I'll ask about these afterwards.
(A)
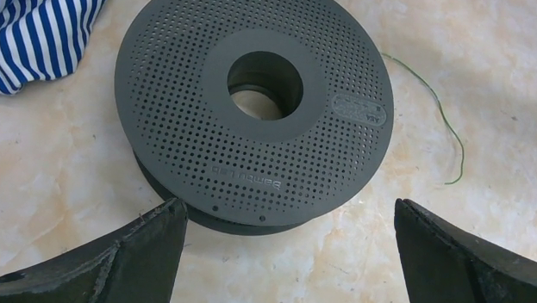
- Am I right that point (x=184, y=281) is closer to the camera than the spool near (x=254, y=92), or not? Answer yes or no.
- yes
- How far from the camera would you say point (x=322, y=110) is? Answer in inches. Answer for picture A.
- about 10.6 inches
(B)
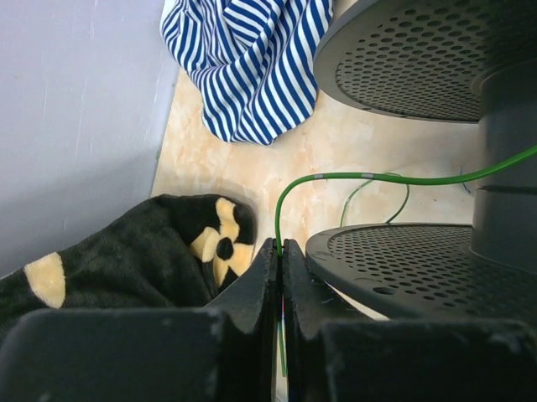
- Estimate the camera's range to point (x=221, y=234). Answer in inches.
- about 15.4 inches
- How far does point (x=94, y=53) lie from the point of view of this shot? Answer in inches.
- about 16.0 inches
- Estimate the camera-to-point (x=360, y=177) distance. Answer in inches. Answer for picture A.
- about 10.1 inches
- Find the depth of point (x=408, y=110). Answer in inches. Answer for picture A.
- about 14.4 inches
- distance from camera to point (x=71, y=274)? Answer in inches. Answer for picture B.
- about 14.6 inches
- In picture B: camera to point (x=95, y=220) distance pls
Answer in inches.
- about 20.4 inches
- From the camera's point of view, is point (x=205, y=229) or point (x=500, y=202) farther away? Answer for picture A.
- point (x=500, y=202)
